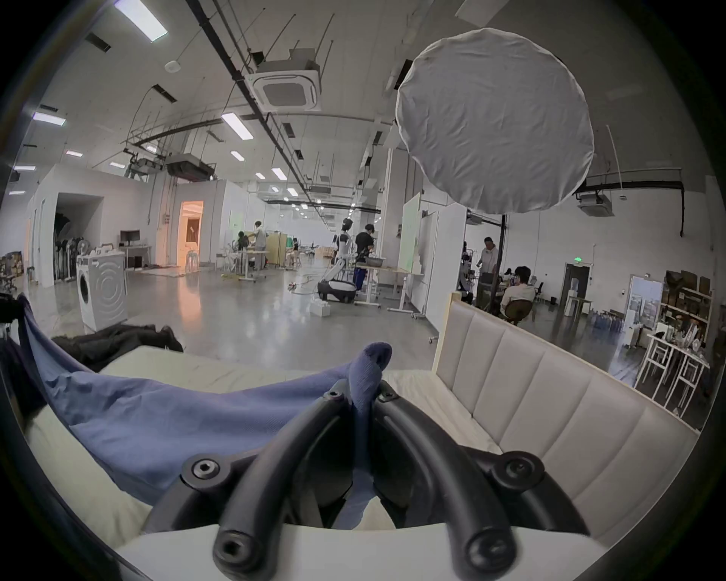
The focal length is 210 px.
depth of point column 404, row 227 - 169.1 inches.
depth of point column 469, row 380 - 26.2 inches.
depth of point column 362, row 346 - 89.5 inches.
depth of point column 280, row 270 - 255.4 inches.
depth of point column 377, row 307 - 152.7 inches.
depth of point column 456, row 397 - 28.3 inches.
